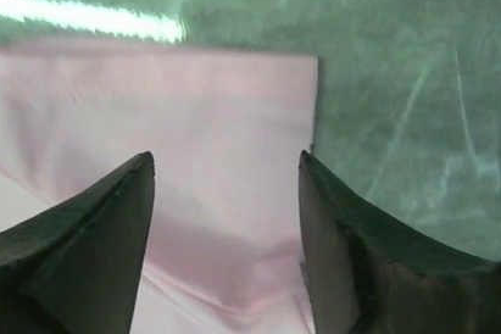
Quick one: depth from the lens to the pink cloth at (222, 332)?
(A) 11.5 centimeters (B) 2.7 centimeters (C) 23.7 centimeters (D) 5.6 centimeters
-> (C) 23.7 centimeters
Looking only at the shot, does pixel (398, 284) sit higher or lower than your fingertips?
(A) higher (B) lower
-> (B) lower
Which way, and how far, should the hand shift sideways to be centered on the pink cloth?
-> Left 0.4 centimeters
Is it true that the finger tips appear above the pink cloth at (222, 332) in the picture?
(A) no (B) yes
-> (B) yes
